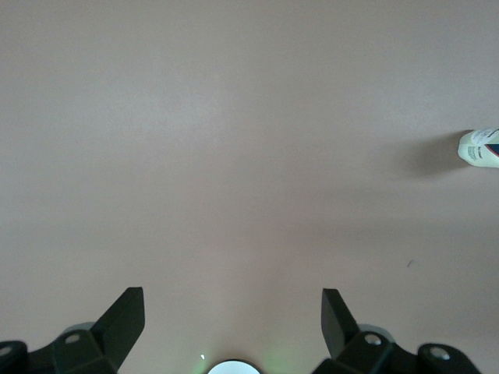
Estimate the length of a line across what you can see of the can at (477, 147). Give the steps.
Real size ~ 6.7 cm
Endpoints: (477, 130), (477, 166)
Size in the image = 166 - 130 = 36 px
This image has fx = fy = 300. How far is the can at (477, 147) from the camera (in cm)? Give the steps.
Depth = focal length * real size / size in the image = 300 * 6.7 / 36 = 55.8 cm
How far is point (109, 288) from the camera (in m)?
0.695
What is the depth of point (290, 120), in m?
0.621
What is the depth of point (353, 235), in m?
0.650
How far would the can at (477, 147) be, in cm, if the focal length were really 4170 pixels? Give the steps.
Depth = focal length * real size / size in the image = 4170 * 6.7 / 36 = 776.1 cm
